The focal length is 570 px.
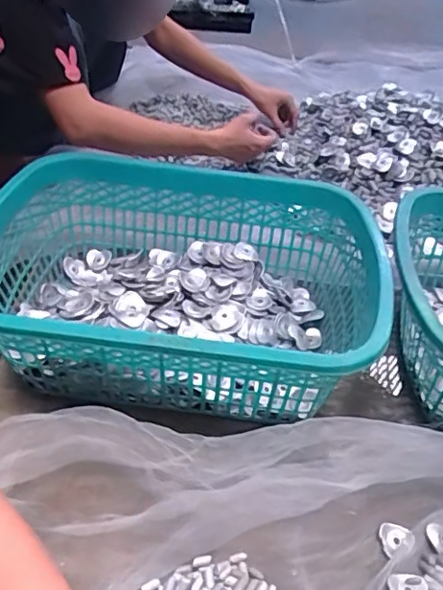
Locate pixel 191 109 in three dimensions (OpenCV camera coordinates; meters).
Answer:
(-0.062, -0.382, 1.211)

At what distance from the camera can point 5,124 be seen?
99.4cm

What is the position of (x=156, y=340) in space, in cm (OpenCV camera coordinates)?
(-6.0, 4.3, 52.8)

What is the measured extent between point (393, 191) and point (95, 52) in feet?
2.371

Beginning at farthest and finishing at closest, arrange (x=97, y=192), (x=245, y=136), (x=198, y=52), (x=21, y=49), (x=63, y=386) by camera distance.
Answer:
(x=198, y=52) > (x=245, y=136) > (x=21, y=49) > (x=97, y=192) > (x=63, y=386)

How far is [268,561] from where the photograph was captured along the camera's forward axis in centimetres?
52.2

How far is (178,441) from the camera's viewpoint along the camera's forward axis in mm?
560

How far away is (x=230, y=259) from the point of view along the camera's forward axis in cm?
78.6

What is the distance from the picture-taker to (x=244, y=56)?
1.408m

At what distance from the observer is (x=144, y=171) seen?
781 millimetres

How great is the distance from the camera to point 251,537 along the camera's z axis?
0.529 meters

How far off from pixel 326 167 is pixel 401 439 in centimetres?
64.0

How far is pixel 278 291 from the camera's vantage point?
78.7 centimetres

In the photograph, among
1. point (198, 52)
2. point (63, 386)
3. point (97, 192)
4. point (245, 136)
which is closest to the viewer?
point (63, 386)

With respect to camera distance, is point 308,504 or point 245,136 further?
point 245,136

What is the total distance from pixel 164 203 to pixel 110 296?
0.167 meters

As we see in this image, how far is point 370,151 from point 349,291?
0.406m

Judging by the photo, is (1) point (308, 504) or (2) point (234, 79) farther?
(2) point (234, 79)

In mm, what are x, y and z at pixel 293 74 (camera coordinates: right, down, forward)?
(178, -542, 1448)

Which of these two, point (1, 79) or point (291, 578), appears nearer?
point (291, 578)

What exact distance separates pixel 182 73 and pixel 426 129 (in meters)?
0.567

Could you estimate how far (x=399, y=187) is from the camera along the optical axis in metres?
0.964

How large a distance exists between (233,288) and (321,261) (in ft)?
0.521
